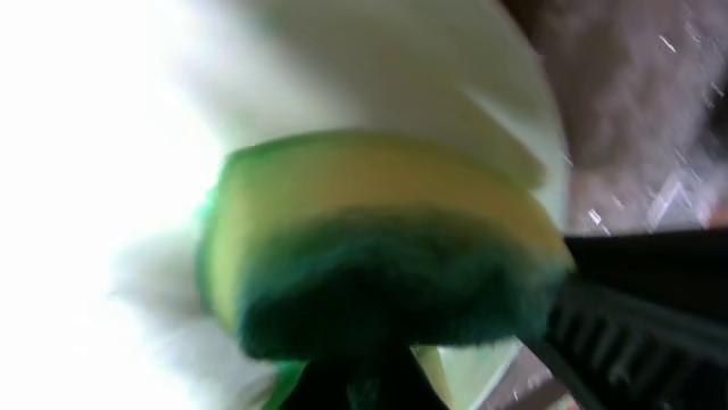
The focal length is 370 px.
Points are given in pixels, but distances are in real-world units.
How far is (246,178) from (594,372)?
3.87 inches

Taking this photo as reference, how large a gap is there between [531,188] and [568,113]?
0.078 ft

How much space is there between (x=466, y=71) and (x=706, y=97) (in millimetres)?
116

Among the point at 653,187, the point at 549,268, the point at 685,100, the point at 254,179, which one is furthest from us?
the point at 653,187

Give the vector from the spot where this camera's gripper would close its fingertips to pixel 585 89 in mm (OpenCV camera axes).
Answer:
(60, -65, 3)

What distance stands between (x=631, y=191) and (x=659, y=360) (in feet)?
0.28

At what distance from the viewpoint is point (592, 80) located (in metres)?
0.10

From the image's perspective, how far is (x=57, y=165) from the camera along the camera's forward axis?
5.2cm

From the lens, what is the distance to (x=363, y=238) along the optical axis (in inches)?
2.88

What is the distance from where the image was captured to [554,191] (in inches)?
4.63

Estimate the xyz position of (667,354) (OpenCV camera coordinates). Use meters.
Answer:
(0.063, 0.031, 0.077)

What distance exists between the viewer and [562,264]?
0.306 ft

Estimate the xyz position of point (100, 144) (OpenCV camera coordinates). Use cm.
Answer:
(-3.8, -0.9, 5.3)

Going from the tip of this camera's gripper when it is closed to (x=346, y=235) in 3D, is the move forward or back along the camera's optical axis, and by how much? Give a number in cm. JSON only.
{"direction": "back", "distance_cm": 2.3}

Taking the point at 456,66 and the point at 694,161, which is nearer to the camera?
the point at 456,66

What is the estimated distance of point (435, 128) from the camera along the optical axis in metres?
0.08

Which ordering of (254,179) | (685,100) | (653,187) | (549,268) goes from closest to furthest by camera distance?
1. (254,179)
2. (549,268)
3. (685,100)
4. (653,187)

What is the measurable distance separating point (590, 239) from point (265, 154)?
0.288ft

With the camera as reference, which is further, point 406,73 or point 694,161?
point 694,161

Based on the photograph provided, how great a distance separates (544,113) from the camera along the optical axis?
9.6 centimetres

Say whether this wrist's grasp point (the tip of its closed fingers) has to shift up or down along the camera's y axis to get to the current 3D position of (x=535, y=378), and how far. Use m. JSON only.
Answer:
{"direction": "down", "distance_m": 0.065}

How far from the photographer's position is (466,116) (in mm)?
86

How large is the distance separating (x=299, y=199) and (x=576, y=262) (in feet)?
0.24

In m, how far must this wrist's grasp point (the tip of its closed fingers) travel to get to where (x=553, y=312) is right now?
0.05

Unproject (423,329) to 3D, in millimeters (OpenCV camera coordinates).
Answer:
(13, 28, 83)

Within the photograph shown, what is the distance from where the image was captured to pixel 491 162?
96 millimetres
